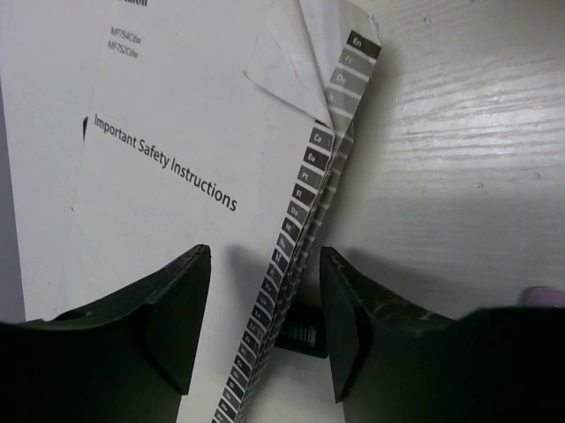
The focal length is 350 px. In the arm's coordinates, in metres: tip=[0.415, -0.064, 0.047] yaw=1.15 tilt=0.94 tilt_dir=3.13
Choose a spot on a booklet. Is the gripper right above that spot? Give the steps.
Booklet: pixel (159, 167)
Going straight down, the gripper lands at: (272, 251)
Gap right in the image ≈ -0.079 m
Gap up in the image ≈ 0.041 m
Image right, in the arm's axes = (cos(yaw), sin(yaw)) = (cos(1.15), sin(1.15)) = (0.408, 0.913)
Image up, in the arm's axes = (-sin(yaw), cos(yaw)) = (-0.913, 0.408)
Move = gap right × image right + gap up × image up = -0.079 × (0.408, 0.913) + 0.041 × (-0.913, 0.408) = (-0.070, -0.055) m
Target = tip + move = (0.415, -0.064) + (-0.070, -0.055) = (0.345, -0.119) m
Distance to move = √((-0.070)² + (-0.055)²) = 0.089 m
Lined up (within 0.02 m)? 0.089 ≥ 0.02, so no
